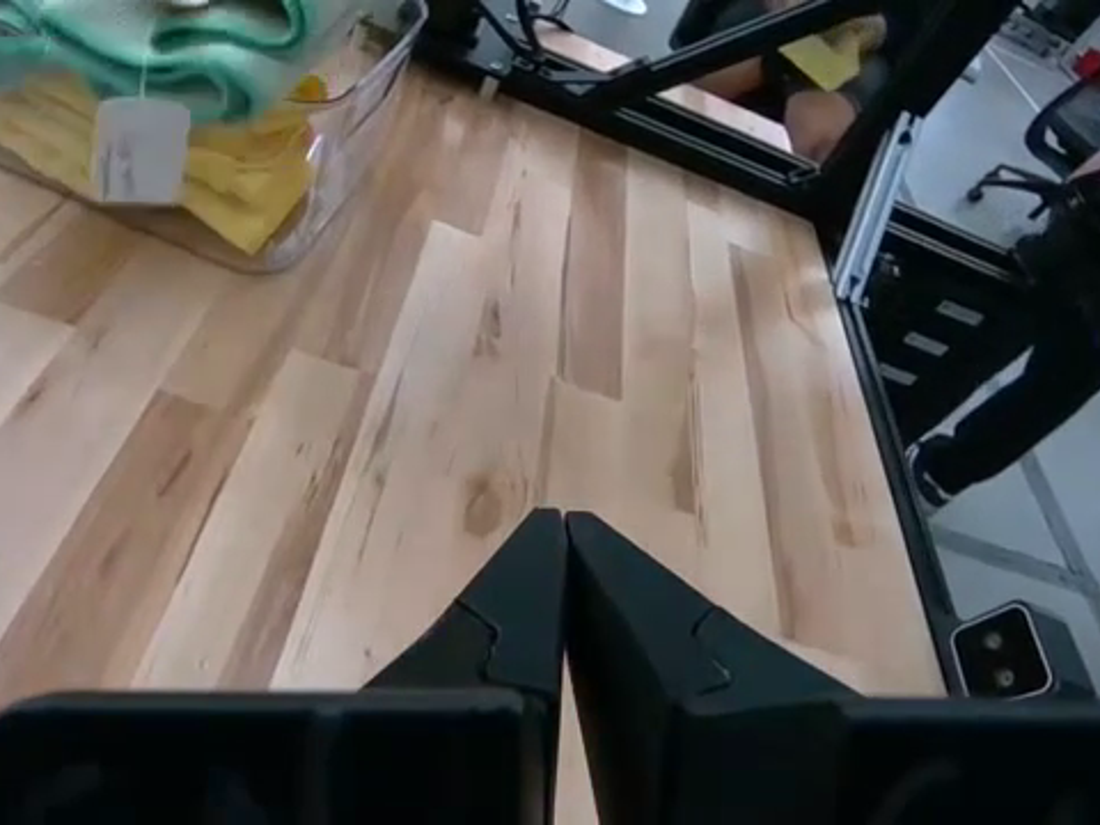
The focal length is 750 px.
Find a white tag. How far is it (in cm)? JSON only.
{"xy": [143, 124], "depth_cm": 32.0}
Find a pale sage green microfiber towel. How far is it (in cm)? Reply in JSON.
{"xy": [218, 56], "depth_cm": 32.0}
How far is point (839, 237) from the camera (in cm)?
63.1
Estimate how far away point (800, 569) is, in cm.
38.9
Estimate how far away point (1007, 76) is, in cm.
406.9
